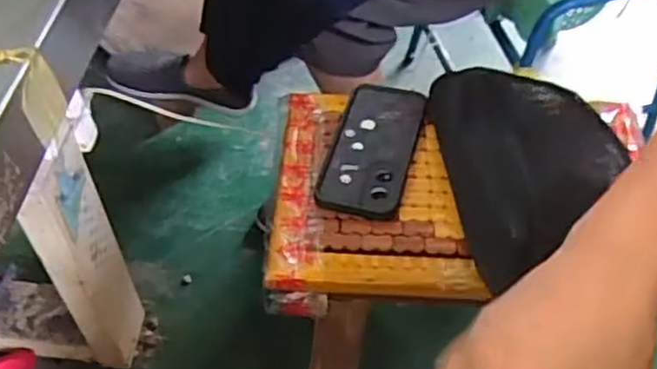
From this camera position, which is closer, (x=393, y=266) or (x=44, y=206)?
(x=393, y=266)

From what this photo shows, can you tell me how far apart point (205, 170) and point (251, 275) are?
26.9cm

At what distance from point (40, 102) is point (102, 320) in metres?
0.54

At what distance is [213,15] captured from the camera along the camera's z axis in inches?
37.77

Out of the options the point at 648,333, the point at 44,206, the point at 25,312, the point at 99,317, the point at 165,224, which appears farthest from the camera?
the point at 165,224

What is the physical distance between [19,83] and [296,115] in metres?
0.37

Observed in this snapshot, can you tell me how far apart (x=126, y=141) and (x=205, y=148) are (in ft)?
0.51

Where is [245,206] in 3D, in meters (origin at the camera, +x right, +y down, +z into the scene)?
(-0.154, 0.040, 1.268)

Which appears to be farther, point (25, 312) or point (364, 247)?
point (25, 312)

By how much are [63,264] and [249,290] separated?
1.405ft

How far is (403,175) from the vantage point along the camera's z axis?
0.67 meters

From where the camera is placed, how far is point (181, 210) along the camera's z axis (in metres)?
1.26

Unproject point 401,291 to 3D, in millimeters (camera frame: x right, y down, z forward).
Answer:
(63, 93, 607)

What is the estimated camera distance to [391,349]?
970mm

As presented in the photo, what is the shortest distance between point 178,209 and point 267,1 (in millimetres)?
488

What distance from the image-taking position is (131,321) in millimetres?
1004

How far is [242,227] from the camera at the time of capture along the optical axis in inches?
48.64

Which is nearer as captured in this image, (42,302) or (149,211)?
(42,302)

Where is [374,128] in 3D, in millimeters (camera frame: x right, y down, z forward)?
(45, -55, 701)

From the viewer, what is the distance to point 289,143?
713 mm

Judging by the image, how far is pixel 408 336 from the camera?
96.7 cm

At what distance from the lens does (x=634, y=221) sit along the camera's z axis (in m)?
0.35

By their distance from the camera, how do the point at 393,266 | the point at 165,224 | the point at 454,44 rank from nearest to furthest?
the point at 393,266
the point at 165,224
the point at 454,44
